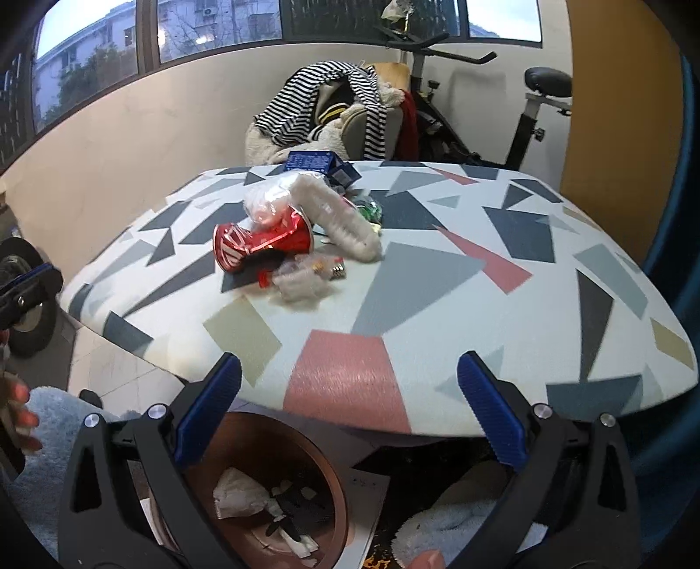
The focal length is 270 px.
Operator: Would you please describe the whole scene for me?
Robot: A gripper with two blue-padded fingers faces a patterned table holding a small pile of litter, including a crushed red can, crumpled clear plastic and a blue box. A round brown bin with some rubbish in it sits below the near edge of the table. Behind the table are a chair draped with a striped cloth, an exercise bike and a row of windows.
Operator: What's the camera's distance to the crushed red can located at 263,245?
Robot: 233 mm
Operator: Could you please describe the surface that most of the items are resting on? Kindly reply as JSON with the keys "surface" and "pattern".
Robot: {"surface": "table", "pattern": "multicoloured geometric shapes on a pale background"}
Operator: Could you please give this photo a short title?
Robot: Clearing litter from a table
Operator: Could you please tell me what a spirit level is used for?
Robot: A spirit level is used to check whether a surface is perfectly horizontal or vertical.
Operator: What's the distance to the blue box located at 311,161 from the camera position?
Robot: 386 mm
